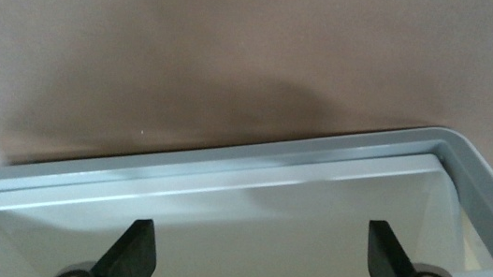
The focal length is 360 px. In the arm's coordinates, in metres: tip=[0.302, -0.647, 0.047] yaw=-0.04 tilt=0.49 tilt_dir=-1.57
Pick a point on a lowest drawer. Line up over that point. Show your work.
Lowest drawer: pixel (262, 237)
Where the gripper would land: (263, 191)
Error right in the picture ~ -0.002 m
Error up in the picture ~ -0.045 m
Picture right, in the arm's axes = (cos(yaw), sin(yaw)) = (cos(-0.04), sin(-0.04)) = (0.999, -0.040)
Picture up, in the arm's axes = (-sin(yaw), cos(yaw)) = (0.040, 0.999)
Move = error right * picture right + error up * picture up = -0.002 * (0.999, -0.040) + (-0.045) * (0.040, 0.999) = (-0.004, -0.045) m
Target = tip + move = (0.302, -0.647) + (-0.004, -0.045) = (0.298, -0.692) m
Length of the move = sqrt((-0.004)**2 + (-0.045)**2) = 0.045 m
Lined up to begin with (within 0.02 m)? 0.045 >= 0.02, so no
